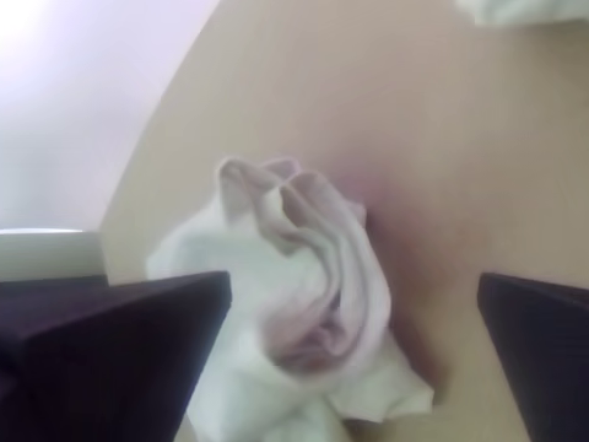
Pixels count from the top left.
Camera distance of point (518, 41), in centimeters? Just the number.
17.4
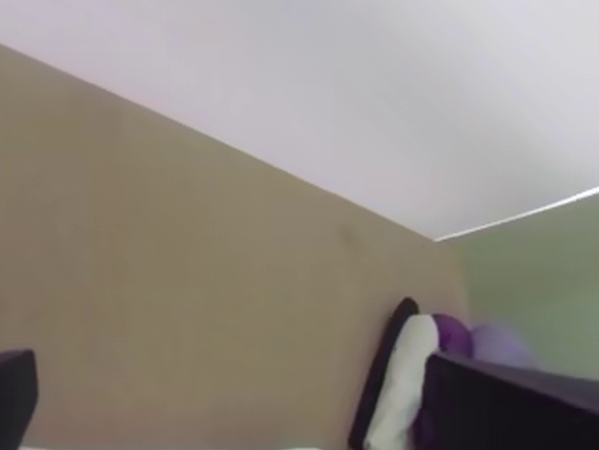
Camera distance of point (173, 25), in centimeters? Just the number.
53.6
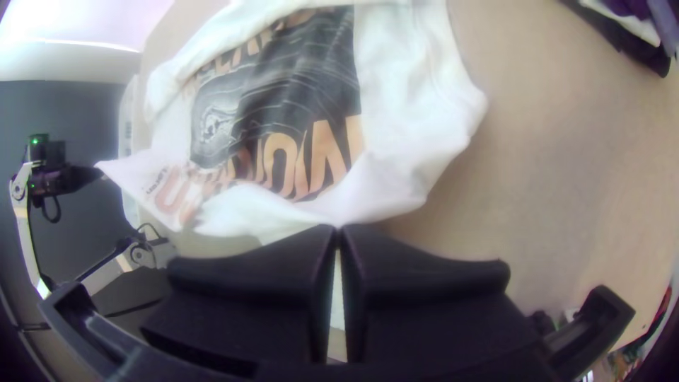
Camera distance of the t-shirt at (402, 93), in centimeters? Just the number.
18.8
